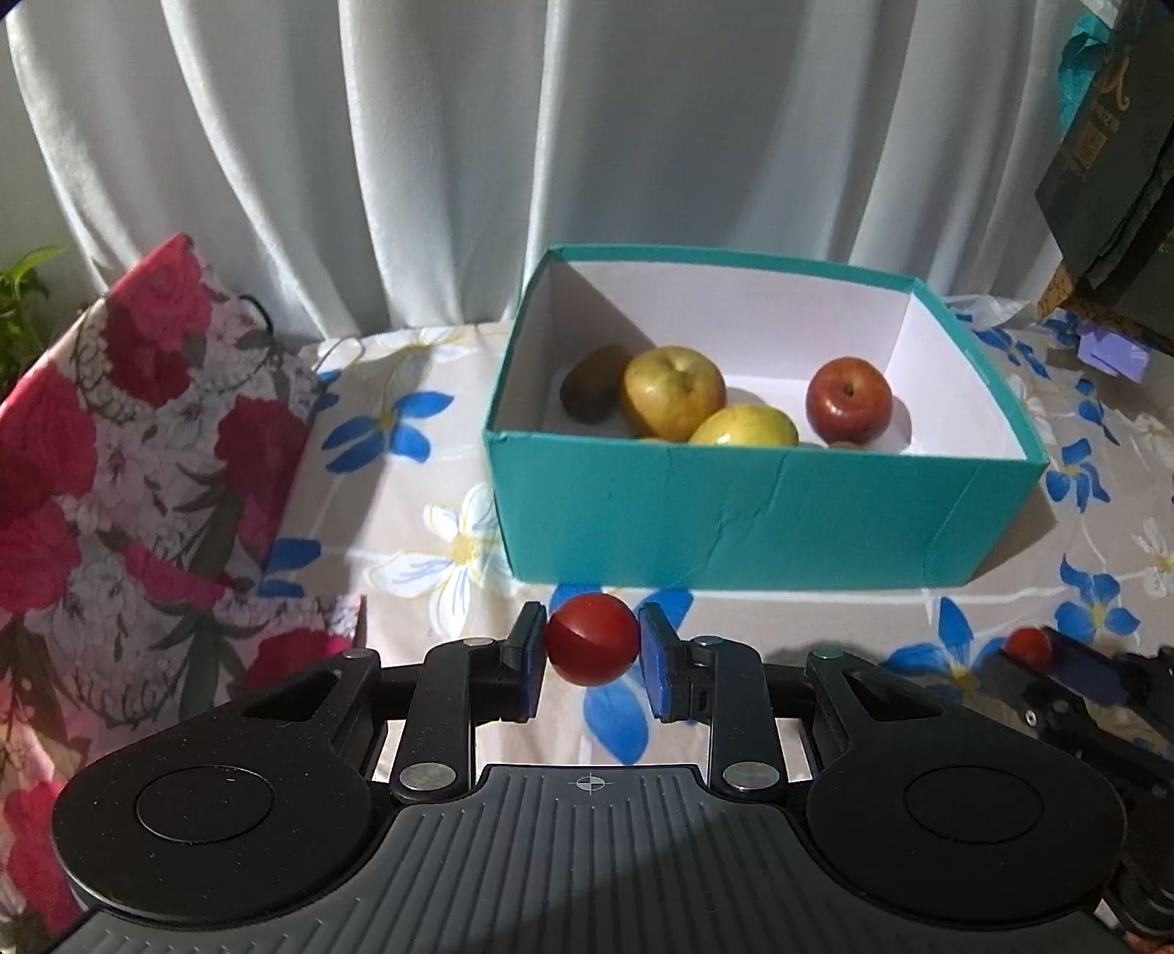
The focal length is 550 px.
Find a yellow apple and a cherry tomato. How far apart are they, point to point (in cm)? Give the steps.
Yellow apple: at (674, 389), depth: about 33.0 cm
Cherry tomato: at (593, 634), depth: about 13.9 cm
Gap in the image plane: about 11.0 cm
Depth gap = 33.0 - 13.9 = 19.1 cm
Straight-line distance = sqrt(gap in the image plane^2 + depth gap^2) = sqrt(11.0^2 + 19.1^2) = 22.0 cm
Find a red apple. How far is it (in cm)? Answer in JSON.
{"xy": [850, 395], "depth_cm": 34.0}
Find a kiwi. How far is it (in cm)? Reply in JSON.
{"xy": [588, 392], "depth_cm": 37.4}
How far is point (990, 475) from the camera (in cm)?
21.4
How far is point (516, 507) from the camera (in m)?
0.26
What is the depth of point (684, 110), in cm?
37.7
